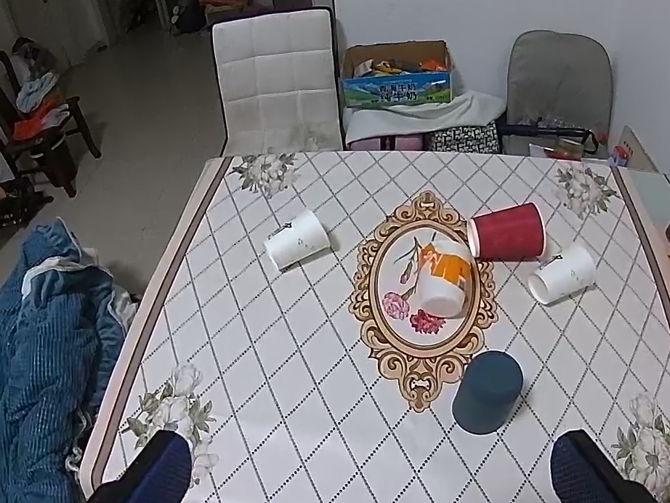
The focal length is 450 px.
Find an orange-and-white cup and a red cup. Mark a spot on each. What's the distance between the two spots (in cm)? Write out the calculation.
Orange-and-white cup: at (440, 283), depth ~ 58.4 cm
Red cup: at (508, 232), depth ~ 63.2 cm
Difference in the image plane ~ 13.6 cm
Depth difference = 63.2 - 58.4 = 4.8 cm
Total distance = sqrt(difference in the image plane**2 + depth difference**2) = sqrt(13.6**2 + 4.8**2) = 14.4 cm
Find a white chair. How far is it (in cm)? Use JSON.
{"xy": [275, 83], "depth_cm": 132.4}
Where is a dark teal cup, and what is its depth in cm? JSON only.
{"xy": [487, 392], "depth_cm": 45.1}
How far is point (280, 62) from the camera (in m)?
1.273
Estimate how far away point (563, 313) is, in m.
0.620
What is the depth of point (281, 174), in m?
0.829
